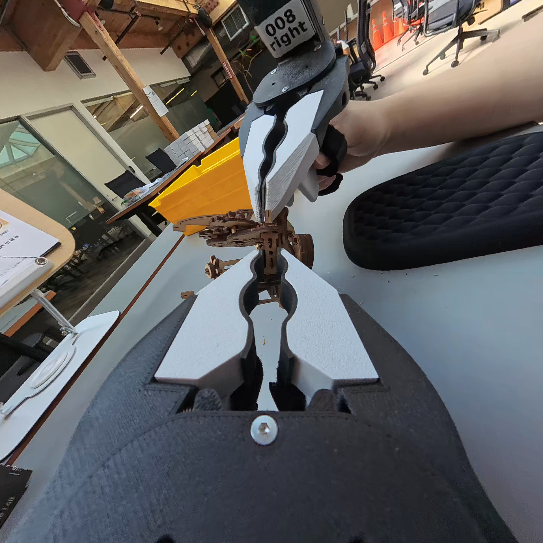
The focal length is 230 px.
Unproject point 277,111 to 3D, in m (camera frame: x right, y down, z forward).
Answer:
(0.005, -0.132, 0.187)

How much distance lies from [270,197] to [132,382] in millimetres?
121

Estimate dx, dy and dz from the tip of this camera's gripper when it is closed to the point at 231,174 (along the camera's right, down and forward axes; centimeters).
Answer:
(-6.8, -15.3, 24.3)

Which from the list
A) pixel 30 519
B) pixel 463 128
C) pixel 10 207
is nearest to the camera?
pixel 30 519

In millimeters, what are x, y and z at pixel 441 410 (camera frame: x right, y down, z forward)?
(43, 35, 57)

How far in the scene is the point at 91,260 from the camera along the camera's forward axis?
13.600 ft

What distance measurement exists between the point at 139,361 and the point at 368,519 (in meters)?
0.066

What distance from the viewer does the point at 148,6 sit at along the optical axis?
14.695ft

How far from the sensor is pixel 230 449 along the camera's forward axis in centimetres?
4.7

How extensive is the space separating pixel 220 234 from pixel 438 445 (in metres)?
0.139

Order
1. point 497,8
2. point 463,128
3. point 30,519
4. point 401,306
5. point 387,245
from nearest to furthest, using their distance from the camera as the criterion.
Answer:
point 30,519 → point 401,306 → point 387,245 → point 463,128 → point 497,8

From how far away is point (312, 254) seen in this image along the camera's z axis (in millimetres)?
156

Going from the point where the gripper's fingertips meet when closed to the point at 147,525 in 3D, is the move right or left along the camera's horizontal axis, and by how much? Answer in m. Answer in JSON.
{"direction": "left", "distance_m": 0.020}

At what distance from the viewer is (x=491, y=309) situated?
0.136m

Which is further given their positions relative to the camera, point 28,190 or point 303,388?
point 28,190

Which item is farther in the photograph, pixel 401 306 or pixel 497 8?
pixel 497 8

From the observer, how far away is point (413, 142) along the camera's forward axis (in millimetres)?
248

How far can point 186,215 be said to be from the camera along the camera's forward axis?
0.492 meters

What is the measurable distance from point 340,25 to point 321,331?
6.798m

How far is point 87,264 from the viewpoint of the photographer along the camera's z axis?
13.553ft

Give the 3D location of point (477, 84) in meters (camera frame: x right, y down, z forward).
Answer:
(0.195, -0.178, 0.216)

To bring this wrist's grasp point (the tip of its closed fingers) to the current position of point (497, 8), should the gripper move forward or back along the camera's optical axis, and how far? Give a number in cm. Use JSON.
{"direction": "forward", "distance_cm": 289.8}

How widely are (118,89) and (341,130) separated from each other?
6.917 m

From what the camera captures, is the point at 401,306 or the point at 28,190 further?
the point at 28,190

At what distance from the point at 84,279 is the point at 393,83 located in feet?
20.894

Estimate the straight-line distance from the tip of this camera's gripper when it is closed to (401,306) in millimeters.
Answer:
103

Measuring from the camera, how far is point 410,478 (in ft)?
0.142
